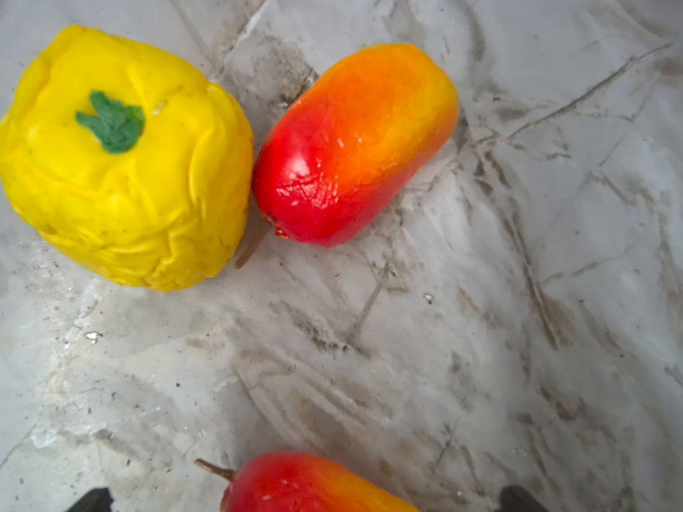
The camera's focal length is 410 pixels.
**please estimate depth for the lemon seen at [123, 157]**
91 millimeters

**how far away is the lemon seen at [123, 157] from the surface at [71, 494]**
115 millimeters

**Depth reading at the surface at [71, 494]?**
132 millimeters

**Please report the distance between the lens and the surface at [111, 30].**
159 millimeters

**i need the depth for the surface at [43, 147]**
88 millimeters

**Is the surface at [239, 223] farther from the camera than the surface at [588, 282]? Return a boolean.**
false

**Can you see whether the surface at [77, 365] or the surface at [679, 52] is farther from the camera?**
the surface at [679, 52]

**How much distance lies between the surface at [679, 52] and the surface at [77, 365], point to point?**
278 millimeters

